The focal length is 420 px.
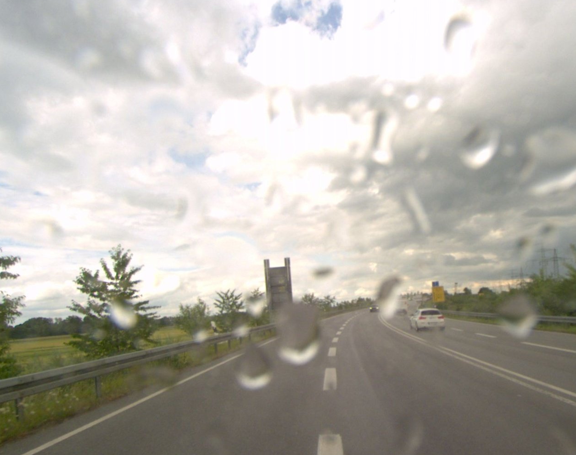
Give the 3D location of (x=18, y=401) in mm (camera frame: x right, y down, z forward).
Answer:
(-3780, 2488, 6049)

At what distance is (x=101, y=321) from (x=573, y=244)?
1156 inches

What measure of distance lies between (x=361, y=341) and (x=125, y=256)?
11.9m

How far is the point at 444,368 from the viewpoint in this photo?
33.2 feet

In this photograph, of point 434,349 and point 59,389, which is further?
point 434,349

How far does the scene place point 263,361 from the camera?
43.9 feet

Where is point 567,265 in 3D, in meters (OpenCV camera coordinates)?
(19.12, 2.39, 26.56)

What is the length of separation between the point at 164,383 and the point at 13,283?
219 inches

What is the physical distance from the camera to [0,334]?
12.5m

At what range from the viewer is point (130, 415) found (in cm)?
689

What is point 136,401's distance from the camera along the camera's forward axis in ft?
26.4

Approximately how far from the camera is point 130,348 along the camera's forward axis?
67.7ft

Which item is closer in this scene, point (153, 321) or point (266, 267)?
point (153, 321)

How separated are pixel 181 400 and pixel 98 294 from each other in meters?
15.7

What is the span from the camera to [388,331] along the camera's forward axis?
2570 cm

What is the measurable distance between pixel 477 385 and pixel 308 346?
1088cm

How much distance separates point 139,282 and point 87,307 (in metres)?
2.57

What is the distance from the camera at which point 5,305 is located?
44.1 feet

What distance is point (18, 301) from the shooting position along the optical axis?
1361cm

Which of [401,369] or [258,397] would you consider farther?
[401,369]

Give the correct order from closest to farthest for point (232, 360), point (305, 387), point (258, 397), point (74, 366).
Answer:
1. point (258, 397)
2. point (305, 387)
3. point (232, 360)
4. point (74, 366)

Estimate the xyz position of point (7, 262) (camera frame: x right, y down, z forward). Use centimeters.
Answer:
(-791, 113, 1309)

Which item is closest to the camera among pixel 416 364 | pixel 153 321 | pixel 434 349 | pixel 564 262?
pixel 416 364
